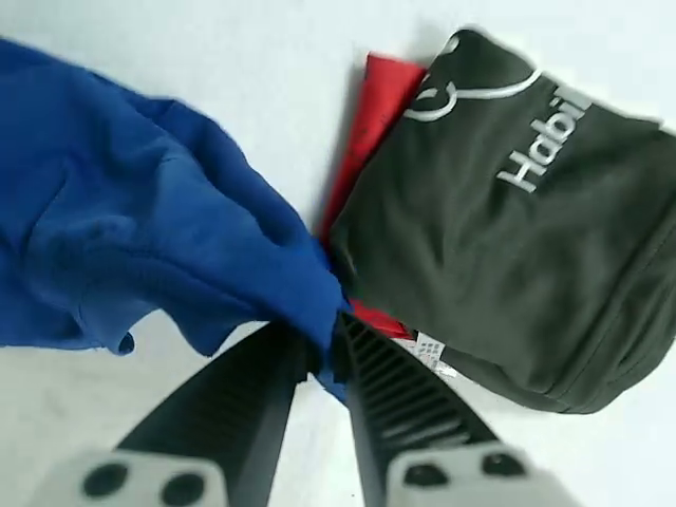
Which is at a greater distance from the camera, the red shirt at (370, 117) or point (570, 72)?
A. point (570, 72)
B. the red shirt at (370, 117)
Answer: A
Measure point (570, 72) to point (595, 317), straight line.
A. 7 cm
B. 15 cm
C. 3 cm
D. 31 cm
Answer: B
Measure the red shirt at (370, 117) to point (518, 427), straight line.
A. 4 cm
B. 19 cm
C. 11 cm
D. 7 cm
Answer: B
